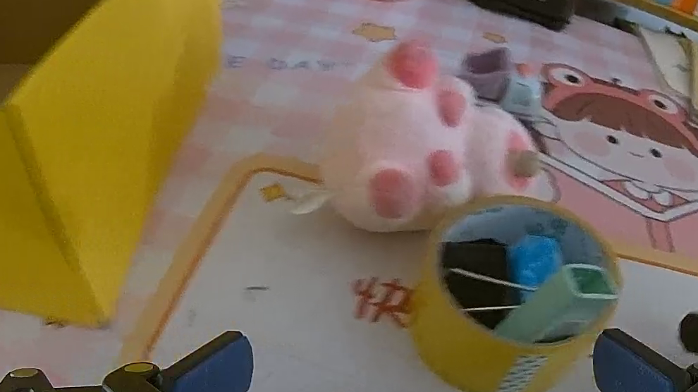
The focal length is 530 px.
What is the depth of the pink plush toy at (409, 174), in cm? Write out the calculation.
True size: about 7.9 cm
Opposite edges: (365, 229), (475, 96)
Size in the image = sqrt((475 - 365)^2 + (229 - 96)^2) = 173 px
Depth = focal length * true size / size in the image = 530 * 7.9 / 173 = 24.2 cm
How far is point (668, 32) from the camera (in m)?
0.562
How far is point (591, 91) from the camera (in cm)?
42.5
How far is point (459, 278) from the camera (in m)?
0.218
